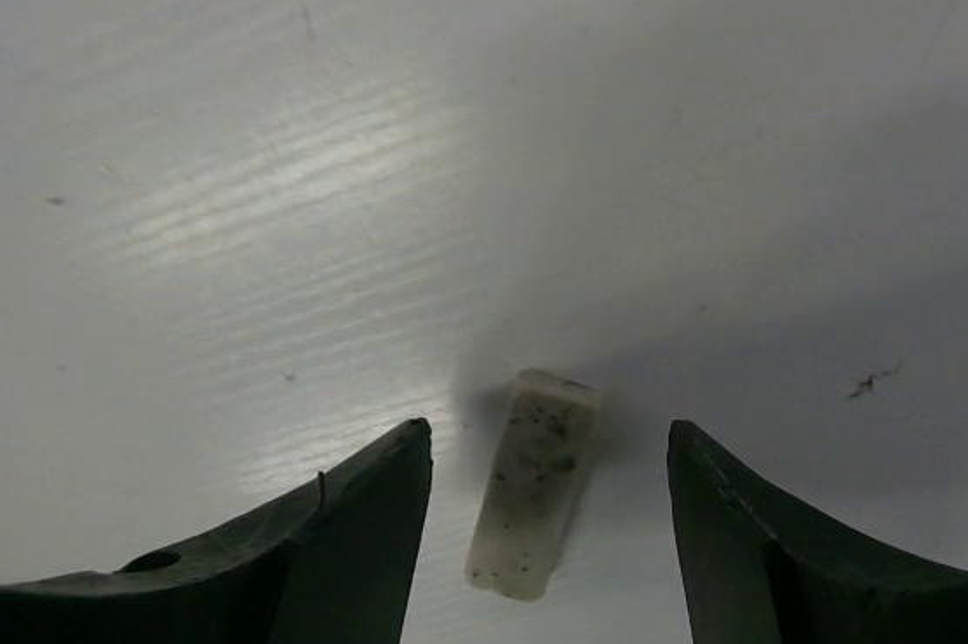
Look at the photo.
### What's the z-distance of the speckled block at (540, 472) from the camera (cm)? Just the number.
15.7

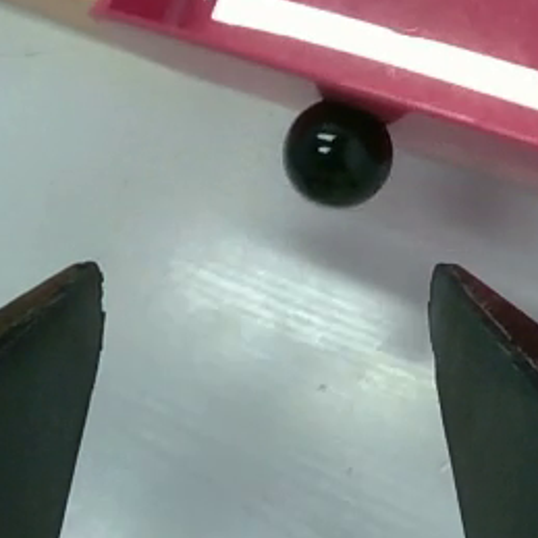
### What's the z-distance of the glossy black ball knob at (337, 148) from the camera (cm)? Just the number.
21.7

